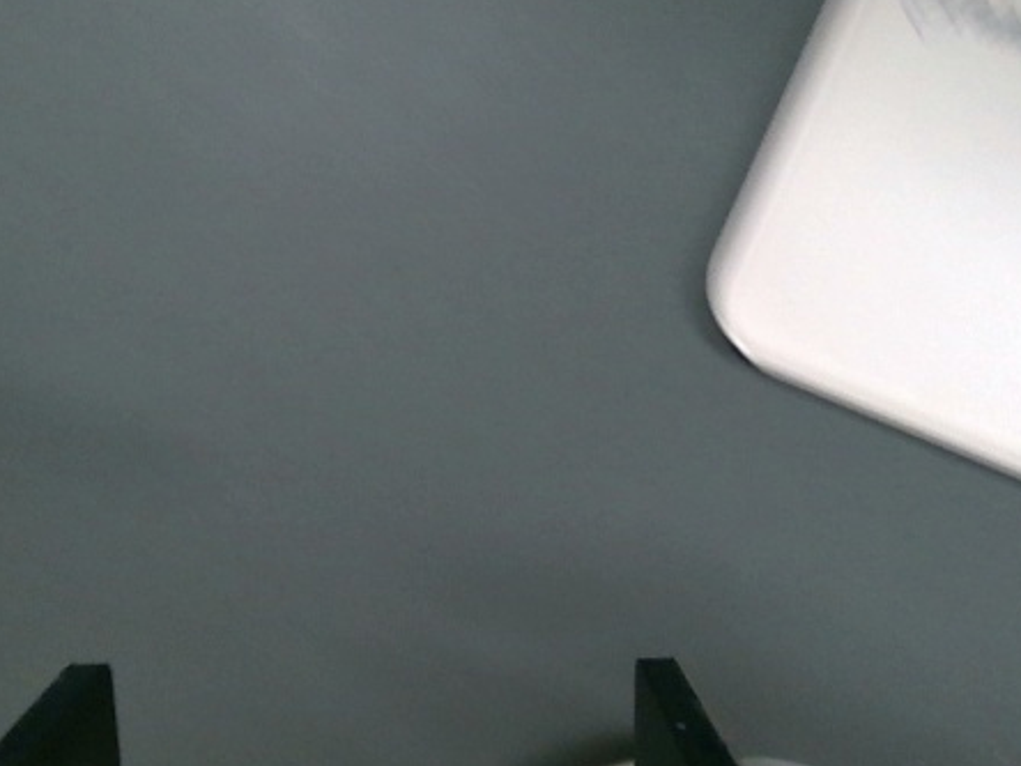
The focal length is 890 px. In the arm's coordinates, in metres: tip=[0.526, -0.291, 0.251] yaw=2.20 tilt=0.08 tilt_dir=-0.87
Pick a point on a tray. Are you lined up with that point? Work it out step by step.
Tray: pixel (983, 212)
Going straight down, the gripper lands at: (457, 462)
Offset right in the image: about 0.230 m
Offset up in the image: about 0.109 m
Image right, in the arm's axes = (cos(yaw), sin(yaw)) = (cos(2.20), sin(2.20)) = (-0.589, 0.808)
Image up, in the arm's axes = (-sin(yaw), cos(yaw)) = (-0.808, -0.589)
Move = offset right * image right + offset up * image up = 0.230 * (-0.589, 0.808) + 0.109 * (-0.808, -0.589) = (-0.224, 0.122) m
Goal = tip + move = (0.526, -0.291) + (-0.224, 0.122) = (0.302, -0.169) m
Length of the move = sqrt((-0.224)^2 + 0.122^2) = 0.255 m
Lined up (within 0.02 m)? 0.255 >= 0.02, so no
